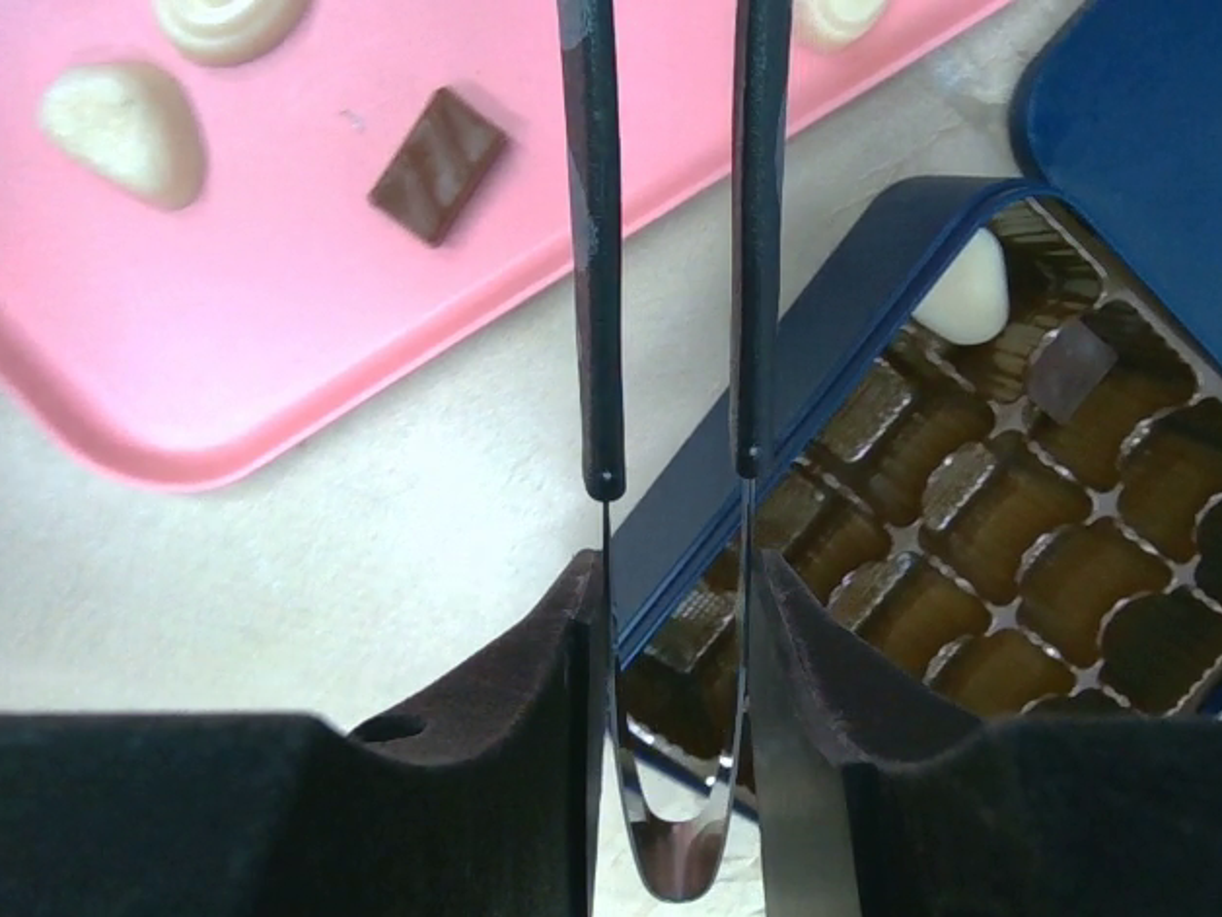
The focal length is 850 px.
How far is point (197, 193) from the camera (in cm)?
21.1
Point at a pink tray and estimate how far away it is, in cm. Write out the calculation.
Location: (195, 330)
Endpoints: (208, 71), (208, 485)
Apparent size = 485 - 71 = 414 px
Real size ≈ 10.5 cm
Distance = focal length × real size / apparent size = 850 × 10.5 / 414 = 21.6 cm
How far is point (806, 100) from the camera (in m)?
0.232
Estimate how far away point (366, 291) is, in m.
0.227
